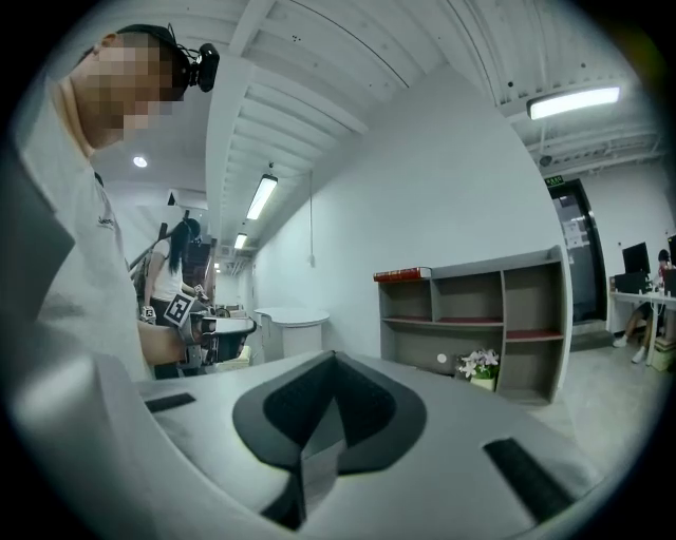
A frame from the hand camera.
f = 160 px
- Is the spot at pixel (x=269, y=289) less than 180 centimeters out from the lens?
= no
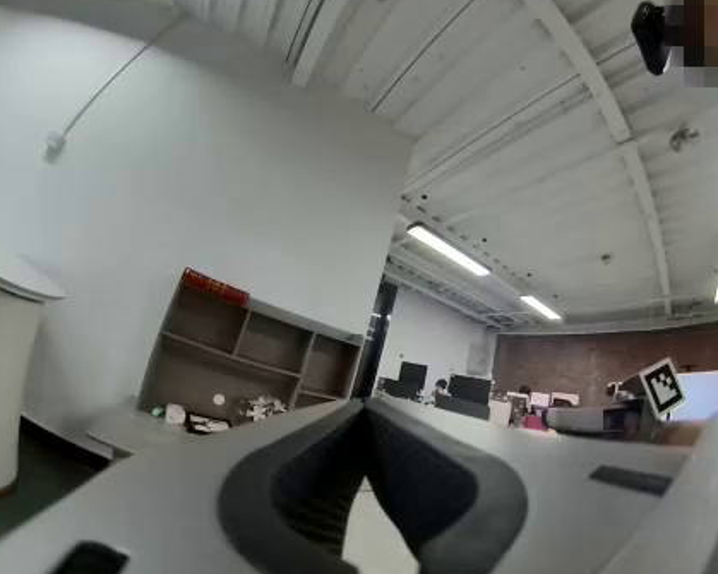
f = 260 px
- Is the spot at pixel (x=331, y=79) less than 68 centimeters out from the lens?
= no
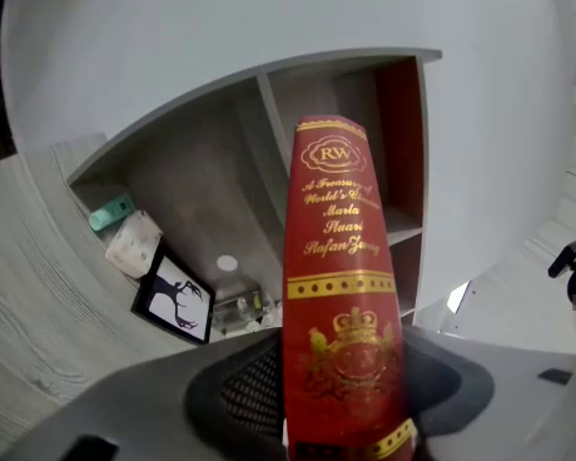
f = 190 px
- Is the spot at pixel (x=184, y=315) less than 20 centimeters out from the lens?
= no
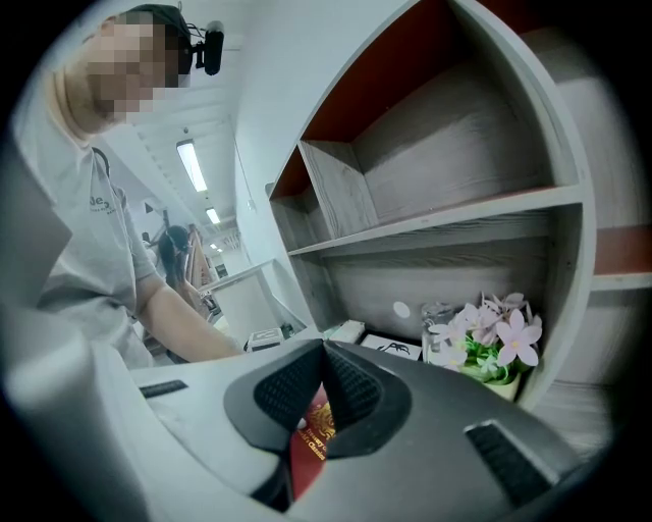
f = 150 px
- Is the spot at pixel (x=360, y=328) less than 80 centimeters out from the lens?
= yes
